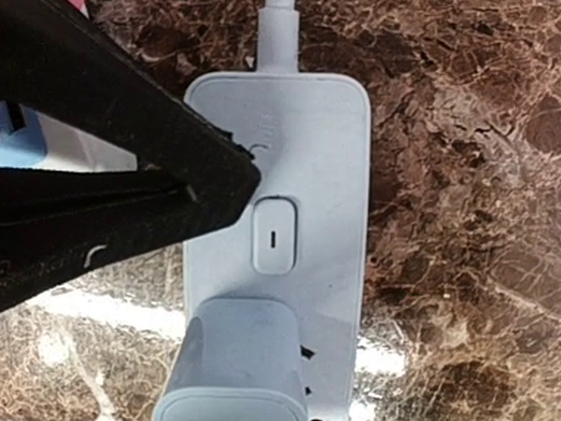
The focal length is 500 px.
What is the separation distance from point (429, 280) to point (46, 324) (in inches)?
5.03

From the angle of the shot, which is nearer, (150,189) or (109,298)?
(150,189)

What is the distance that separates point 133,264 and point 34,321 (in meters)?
0.046

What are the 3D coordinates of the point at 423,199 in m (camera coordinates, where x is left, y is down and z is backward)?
(-0.042, -0.003, -0.143)

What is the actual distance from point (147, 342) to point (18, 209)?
0.083 meters

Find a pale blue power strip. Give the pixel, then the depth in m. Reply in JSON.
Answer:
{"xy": [318, 165], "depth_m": 0.115}

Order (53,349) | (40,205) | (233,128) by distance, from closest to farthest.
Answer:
(40,205), (233,128), (53,349)

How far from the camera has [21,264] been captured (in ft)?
0.261

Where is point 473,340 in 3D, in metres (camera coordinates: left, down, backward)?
(-0.061, 0.041, -0.149)

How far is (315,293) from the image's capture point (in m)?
0.120

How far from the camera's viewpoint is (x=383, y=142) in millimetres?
141

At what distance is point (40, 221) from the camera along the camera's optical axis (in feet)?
0.285

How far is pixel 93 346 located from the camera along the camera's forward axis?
0.523ft

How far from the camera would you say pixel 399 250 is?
146 millimetres

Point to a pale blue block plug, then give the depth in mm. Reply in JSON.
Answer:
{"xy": [230, 399], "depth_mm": 79}

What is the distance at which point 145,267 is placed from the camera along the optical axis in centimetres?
15.3

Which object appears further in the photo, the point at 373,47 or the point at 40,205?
the point at 373,47

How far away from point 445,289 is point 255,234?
6.6cm

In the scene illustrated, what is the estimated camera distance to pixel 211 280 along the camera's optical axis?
119 millimetres
